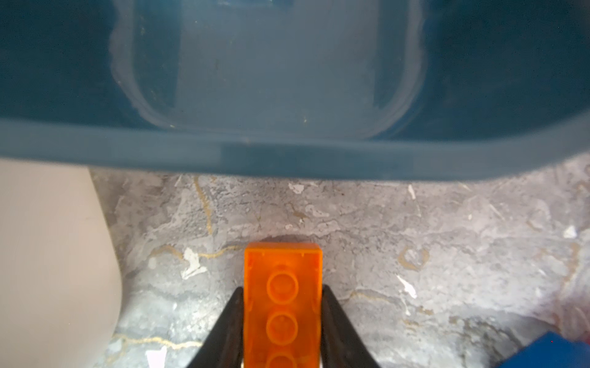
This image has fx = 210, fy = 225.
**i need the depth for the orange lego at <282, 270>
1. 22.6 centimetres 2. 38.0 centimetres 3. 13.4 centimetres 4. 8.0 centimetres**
4. 8.0 centimetres

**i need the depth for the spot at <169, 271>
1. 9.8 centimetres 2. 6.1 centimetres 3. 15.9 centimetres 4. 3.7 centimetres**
1. 9.8 centimetres

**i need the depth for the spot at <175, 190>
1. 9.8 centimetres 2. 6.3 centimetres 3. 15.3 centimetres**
1. 9.8 centimetres

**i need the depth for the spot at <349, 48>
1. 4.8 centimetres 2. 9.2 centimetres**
2. 9.2 centimetres

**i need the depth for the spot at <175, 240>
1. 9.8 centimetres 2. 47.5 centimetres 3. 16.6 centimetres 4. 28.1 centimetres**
1. 9.8 centimetres

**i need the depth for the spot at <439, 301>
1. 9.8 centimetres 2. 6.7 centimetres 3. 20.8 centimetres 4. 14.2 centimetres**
1. 9.8 centimetres

